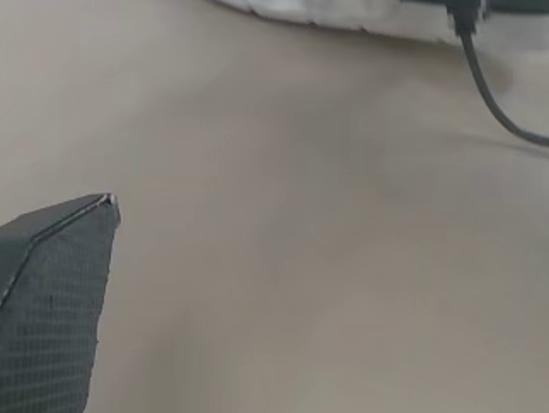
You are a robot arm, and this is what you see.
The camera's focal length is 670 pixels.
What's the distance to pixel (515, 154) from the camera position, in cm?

That's 35.6 centimetres.

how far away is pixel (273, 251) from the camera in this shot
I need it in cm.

I'd estimate 25.1 centimetres.

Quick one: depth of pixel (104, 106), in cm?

32.4 centimetres, roughly.

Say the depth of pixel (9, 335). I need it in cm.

The camera is 6.6 centimetres from pixel (9, 335).

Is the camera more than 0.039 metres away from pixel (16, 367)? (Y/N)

Y.

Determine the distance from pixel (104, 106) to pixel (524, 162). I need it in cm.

My estimate is 21.7 centimetres.

